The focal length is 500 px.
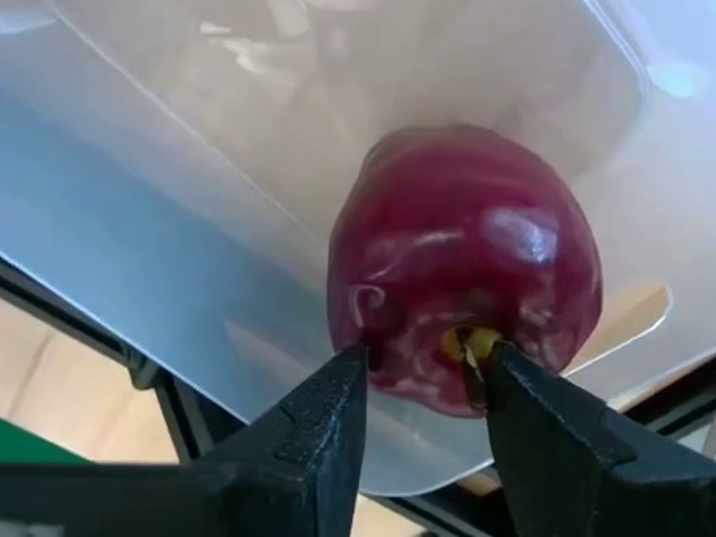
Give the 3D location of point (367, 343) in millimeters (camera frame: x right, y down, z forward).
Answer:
(2, 15, 102)

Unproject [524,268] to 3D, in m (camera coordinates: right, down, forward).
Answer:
(0.032, 0.000, 0.094)

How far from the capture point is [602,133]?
162 millimetres

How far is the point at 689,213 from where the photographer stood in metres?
0.17

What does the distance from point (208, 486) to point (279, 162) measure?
0.15m

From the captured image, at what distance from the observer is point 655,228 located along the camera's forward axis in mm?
179

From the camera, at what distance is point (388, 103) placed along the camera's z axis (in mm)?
160

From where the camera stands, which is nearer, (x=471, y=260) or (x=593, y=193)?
(x=471, y=260)

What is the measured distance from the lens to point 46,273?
13.5cm

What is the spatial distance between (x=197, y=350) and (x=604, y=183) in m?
0.15

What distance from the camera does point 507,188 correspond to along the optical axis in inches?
3.79

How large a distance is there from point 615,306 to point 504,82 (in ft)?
0.34

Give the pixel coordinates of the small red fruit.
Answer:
(471, 262)

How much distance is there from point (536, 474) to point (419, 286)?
3.9 centimetres

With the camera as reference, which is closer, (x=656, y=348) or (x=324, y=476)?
(x=324, y=476)

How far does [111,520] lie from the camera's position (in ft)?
0.12

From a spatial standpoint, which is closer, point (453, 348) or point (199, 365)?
point (453, 348)

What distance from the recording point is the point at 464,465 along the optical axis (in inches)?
5.54
